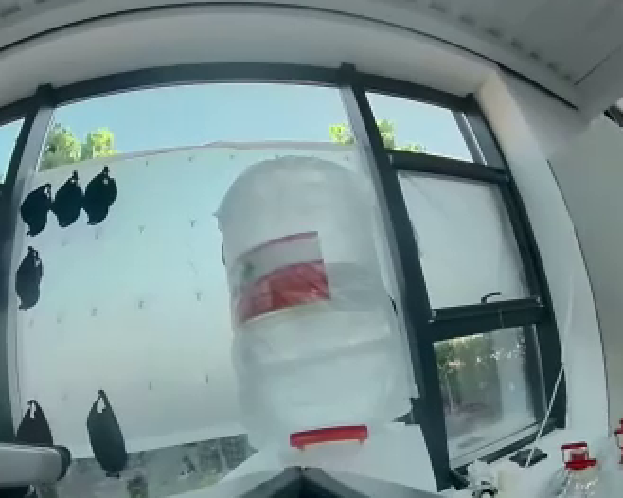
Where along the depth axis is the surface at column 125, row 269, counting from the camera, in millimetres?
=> It's 1020mm away.
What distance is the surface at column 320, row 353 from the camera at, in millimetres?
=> Around 333mm.
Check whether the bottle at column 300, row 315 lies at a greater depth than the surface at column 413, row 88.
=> No.
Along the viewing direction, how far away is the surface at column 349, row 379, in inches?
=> Depth: 12.8in.
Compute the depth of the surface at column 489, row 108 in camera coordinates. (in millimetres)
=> 1789mm from the camera.
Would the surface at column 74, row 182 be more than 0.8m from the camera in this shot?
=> Yes.
